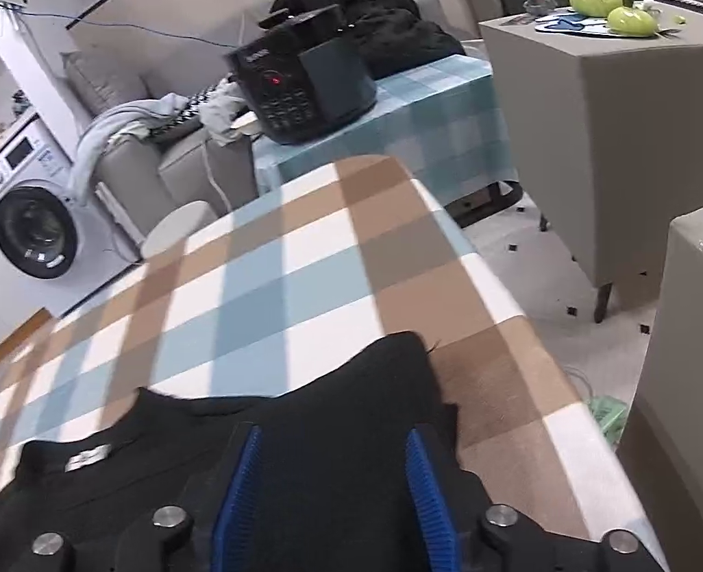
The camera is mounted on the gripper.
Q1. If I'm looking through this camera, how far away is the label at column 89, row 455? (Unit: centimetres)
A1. 29.8 cm

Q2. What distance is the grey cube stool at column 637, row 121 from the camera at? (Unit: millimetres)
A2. 449 mm

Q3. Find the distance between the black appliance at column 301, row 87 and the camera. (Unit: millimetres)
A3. 851 mm

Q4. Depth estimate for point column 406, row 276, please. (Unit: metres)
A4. 0.317 m

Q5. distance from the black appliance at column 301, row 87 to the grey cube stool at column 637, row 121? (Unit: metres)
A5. 0.670 m

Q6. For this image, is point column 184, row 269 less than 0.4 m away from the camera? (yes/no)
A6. no

